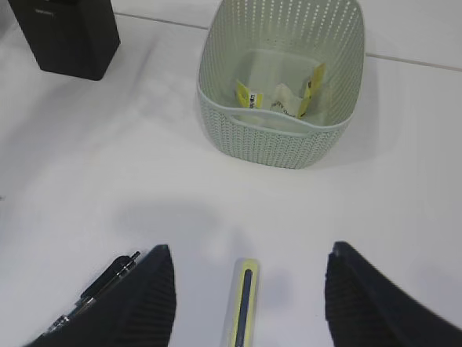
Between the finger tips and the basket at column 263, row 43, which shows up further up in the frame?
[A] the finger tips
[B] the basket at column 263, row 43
B
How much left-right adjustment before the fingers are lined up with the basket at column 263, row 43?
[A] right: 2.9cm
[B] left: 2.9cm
A
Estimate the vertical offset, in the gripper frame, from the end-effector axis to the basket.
up: 1.9cm
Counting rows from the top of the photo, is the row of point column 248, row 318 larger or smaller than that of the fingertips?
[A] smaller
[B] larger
B
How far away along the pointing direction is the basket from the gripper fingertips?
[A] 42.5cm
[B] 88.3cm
A
